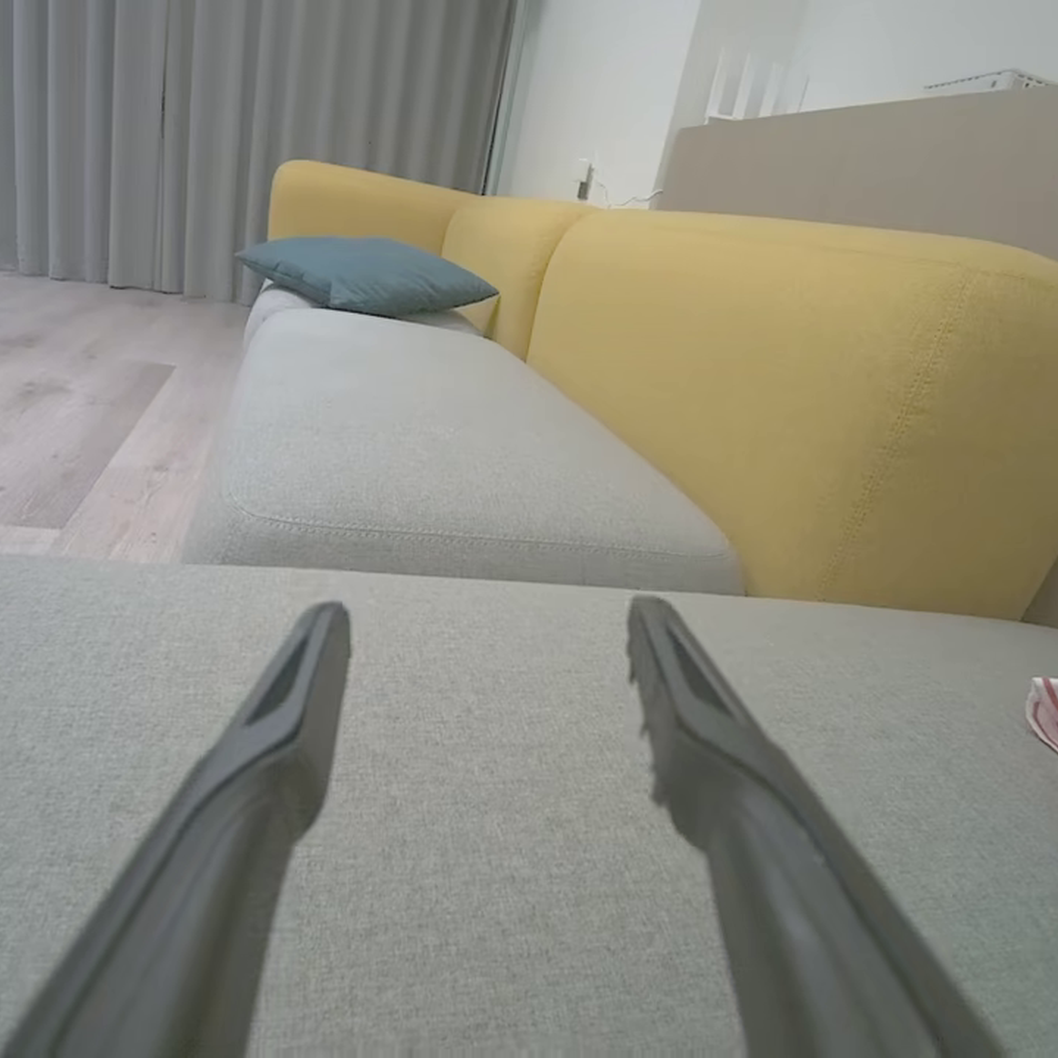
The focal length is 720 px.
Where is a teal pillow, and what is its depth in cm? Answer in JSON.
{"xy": [375, 276], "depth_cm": 163.6}
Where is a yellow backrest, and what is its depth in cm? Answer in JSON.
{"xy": [866, 379], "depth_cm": 68.3}
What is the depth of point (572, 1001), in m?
0.229
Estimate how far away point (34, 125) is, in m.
2.959
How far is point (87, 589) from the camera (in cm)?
40.6
